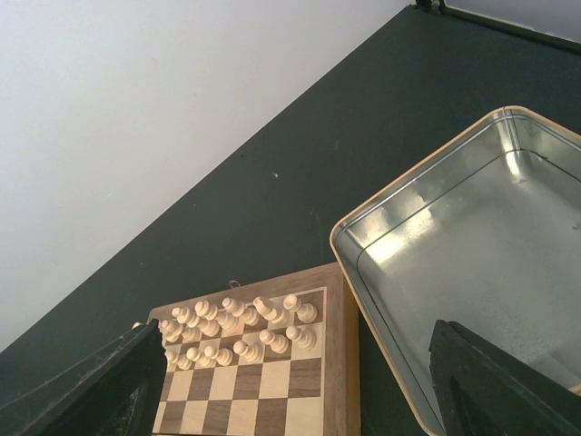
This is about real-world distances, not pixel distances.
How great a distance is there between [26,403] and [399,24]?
62.3 centimetres

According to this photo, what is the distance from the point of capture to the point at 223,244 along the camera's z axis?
0.496m

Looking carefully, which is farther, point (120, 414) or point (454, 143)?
point (454, 143)

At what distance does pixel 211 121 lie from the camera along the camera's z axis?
0.617 metres

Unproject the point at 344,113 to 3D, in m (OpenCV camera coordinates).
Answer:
(0.081, -0.148, 0.496)

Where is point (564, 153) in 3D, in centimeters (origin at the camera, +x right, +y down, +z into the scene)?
(20.0, -4.7, 25.3)

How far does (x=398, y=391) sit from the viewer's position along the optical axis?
261 millimetres

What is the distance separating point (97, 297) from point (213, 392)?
16.67 inches

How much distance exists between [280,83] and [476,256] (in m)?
0.449

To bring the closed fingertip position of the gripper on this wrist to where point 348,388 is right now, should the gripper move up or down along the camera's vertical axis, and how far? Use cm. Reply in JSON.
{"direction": "down", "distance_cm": 9.3}

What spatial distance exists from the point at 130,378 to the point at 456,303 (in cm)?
25.5

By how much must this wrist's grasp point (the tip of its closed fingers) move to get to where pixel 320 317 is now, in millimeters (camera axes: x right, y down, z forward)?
(27, 52, 211)

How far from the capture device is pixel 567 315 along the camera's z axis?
0.741 feet

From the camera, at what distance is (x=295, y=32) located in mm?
563

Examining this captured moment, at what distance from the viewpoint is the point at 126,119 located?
579 millimetres

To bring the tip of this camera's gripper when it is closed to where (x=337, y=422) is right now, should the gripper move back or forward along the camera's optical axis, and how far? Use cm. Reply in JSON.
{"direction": "forward", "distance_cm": 15.6}

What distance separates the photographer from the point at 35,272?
72.0cm

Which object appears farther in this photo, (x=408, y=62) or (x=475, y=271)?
(x=408, y=62)

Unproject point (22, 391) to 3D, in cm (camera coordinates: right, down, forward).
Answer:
(-47.1, 30.6, 62.6)

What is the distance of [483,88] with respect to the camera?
0.371 metres

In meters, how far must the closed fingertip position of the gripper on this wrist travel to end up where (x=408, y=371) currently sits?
0.187

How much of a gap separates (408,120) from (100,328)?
0.564 meters

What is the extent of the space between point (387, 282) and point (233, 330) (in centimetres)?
16.1

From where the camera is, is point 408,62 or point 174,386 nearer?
point 174,386

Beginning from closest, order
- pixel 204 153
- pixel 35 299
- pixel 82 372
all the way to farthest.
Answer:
pixel 82 372, pixel 204 153, pixel 35 299

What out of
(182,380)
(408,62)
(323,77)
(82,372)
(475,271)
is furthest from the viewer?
(323,77)

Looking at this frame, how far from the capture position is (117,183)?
2.112 feet
